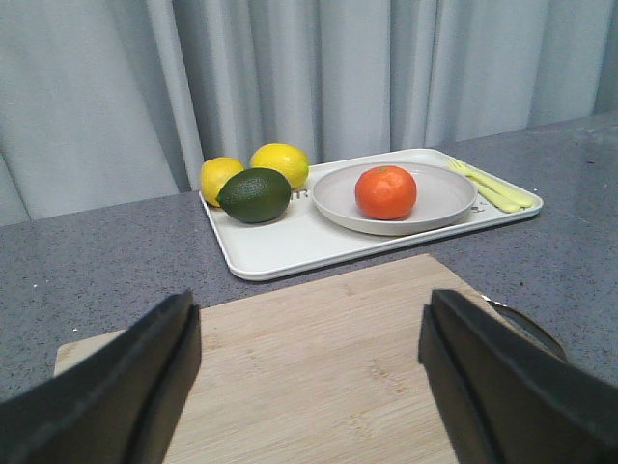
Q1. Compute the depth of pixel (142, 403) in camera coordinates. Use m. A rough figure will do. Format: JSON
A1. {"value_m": 0.08}

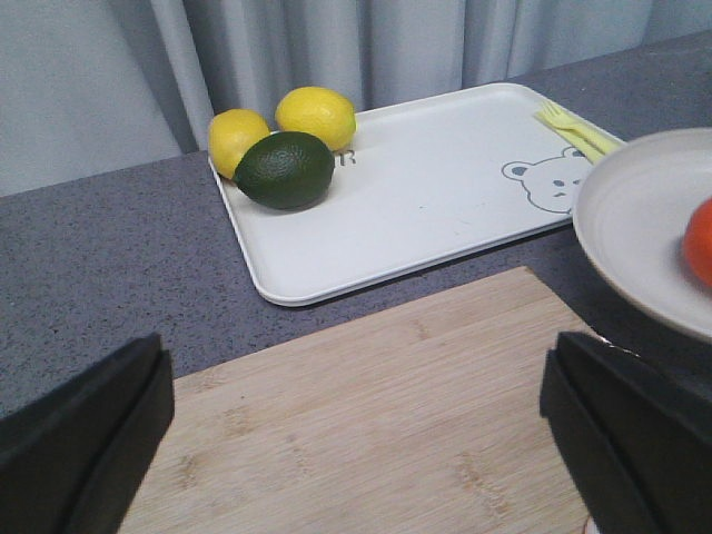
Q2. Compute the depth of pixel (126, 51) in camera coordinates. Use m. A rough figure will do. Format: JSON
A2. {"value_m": 0.51}

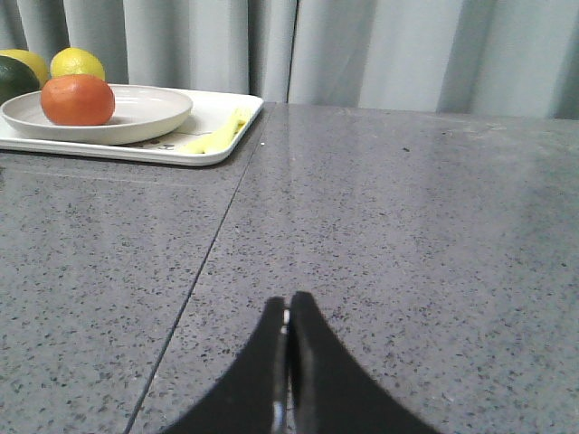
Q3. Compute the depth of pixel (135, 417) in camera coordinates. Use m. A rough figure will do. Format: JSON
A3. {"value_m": 0.18}

